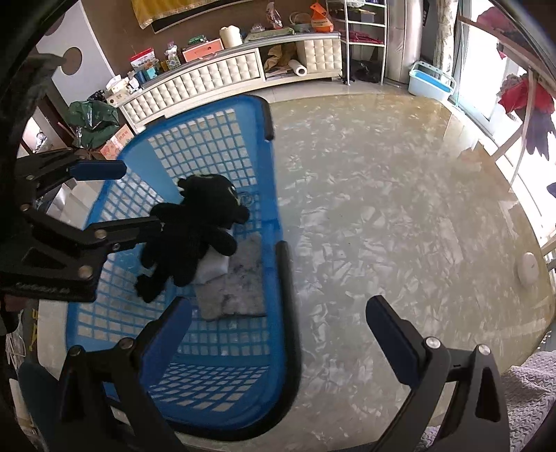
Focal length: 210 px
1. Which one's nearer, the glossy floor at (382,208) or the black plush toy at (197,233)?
The black plush toy.
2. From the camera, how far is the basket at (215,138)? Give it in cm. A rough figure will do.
22 cm.
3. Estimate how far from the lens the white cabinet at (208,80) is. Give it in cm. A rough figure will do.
115 cm.
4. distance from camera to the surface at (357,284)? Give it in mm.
214 mm.
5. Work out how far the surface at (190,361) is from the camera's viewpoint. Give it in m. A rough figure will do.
0.19 m.
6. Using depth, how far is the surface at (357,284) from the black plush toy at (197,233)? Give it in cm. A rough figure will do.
17 cm.
